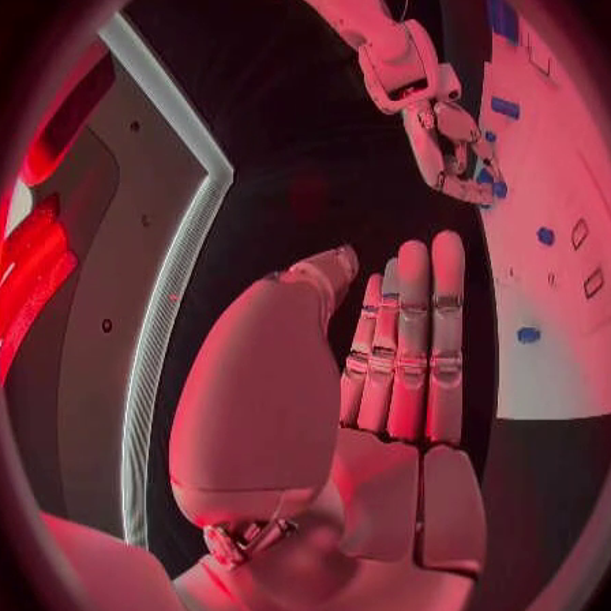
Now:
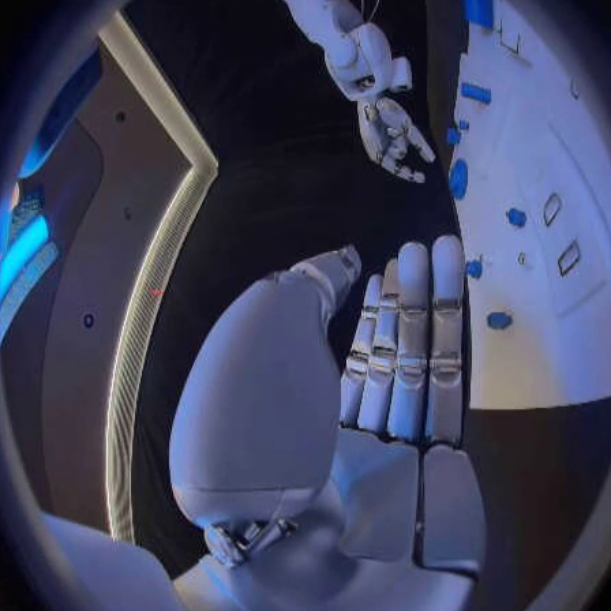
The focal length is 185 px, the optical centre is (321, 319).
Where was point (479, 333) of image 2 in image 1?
[507, 346]
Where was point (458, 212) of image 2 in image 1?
[484, 222]
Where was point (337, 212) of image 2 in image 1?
[357, 217]
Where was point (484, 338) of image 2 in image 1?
[513, 352]
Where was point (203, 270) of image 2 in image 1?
[222, 276]
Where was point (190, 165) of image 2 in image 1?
[205, 172]
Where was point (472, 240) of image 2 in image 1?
[499, 253]
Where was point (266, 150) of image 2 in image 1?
[282, 156]
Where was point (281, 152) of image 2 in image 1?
[297, 157]
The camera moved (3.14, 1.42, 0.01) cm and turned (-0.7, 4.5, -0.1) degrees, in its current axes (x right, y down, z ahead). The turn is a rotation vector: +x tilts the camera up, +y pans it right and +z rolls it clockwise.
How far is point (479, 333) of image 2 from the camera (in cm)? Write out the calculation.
Same point in image 1: (507, 346)
Lens distortion: too large to triangulate
Depth ≈ 22.4 cm
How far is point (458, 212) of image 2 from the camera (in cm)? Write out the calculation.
Same point in image 1: (484, 222)
Lens distortion: too large to triangulate
Depth ≈ 29.1 cm
